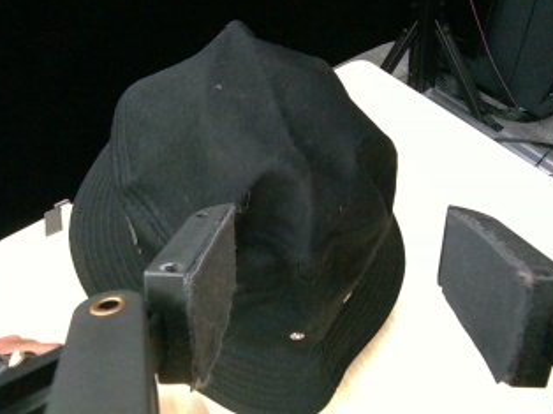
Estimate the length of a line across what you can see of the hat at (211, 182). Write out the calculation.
Actual span ~ 23.8 cm
Edges: (119, 102), (379, 327)
Apparent span = sqrt((379 - 119)**2 + (327 - 102)**2) = 344 px
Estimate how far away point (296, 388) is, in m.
0.25
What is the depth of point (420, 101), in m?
0.53
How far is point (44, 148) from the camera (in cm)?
106.3
